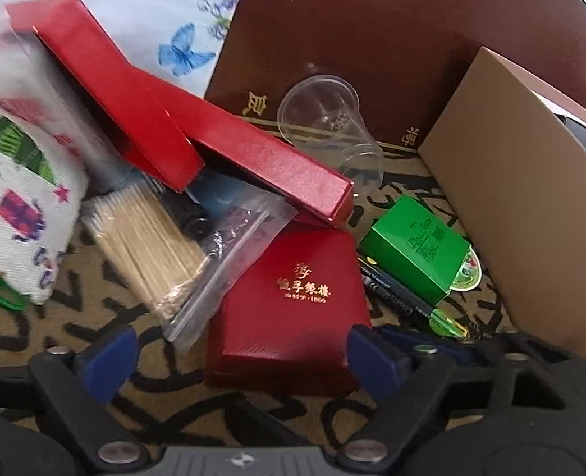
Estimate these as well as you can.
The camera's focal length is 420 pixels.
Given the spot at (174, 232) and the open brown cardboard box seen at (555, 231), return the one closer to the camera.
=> The spot at (174, 232)
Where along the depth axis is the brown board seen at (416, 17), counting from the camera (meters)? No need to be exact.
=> 0.28m
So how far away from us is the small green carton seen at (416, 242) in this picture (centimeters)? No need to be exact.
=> 25cm
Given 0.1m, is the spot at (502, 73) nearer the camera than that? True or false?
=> False
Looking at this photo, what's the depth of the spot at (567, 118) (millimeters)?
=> 256mm
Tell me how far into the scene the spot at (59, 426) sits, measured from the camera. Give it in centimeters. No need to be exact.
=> 6cm
